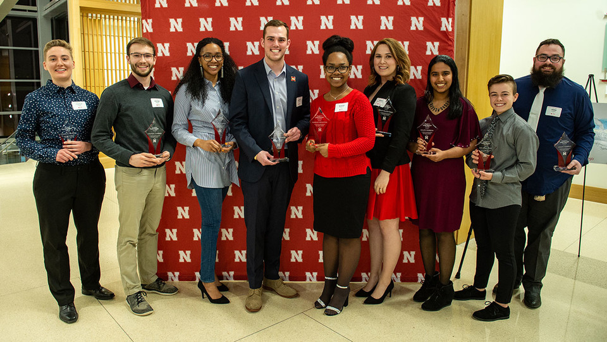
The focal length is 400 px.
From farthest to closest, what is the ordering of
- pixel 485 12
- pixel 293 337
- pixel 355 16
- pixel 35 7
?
pixel 35 7
pixel 485 12
pixel 355 16
pixel 293 337

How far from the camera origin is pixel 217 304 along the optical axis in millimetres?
3203

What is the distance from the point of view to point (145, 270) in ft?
11.0

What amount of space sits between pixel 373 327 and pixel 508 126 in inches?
66.8

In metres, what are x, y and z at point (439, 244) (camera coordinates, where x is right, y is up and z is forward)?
(1.03, -0.56, 3.04)

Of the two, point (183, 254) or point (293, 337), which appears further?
point (183, 254)

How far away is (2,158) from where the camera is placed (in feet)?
32.3

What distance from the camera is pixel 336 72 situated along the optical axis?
2.70 m

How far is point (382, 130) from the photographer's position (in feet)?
9.53

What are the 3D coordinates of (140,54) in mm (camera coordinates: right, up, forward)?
(-1158, 829, 2846)

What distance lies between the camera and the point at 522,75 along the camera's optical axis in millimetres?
6914

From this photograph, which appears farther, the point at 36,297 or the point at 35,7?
the point at 35,7

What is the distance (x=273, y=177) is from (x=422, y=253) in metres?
1.32

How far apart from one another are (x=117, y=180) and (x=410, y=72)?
245 cm

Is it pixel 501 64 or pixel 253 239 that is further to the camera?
pixel 501 64

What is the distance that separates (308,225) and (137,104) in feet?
5.63

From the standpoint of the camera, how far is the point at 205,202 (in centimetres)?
306

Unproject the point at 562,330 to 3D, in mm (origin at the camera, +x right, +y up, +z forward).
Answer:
(1838, -1129, 2842)

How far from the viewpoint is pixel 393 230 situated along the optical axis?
310 cm

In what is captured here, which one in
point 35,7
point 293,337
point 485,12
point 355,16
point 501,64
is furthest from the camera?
point 35,7

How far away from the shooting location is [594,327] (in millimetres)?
2889

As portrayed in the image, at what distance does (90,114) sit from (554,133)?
3.42 metres

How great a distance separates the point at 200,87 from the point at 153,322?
1753 mm
